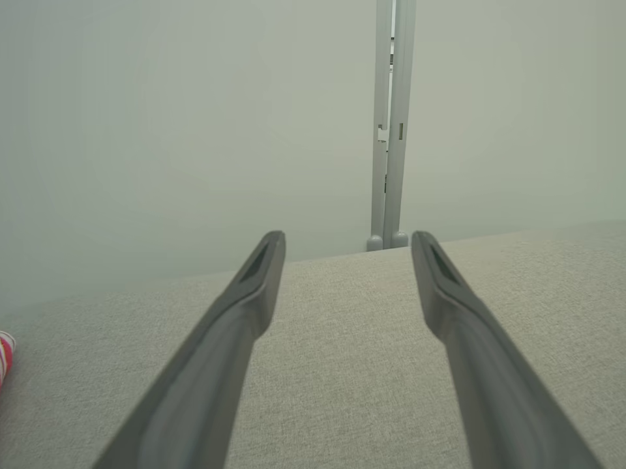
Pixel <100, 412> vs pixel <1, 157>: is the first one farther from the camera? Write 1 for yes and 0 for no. 0
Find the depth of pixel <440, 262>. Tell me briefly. About 9.3 centimeters.
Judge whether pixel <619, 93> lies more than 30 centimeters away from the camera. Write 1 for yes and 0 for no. 1
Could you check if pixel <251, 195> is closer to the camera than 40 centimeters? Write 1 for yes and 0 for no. 0
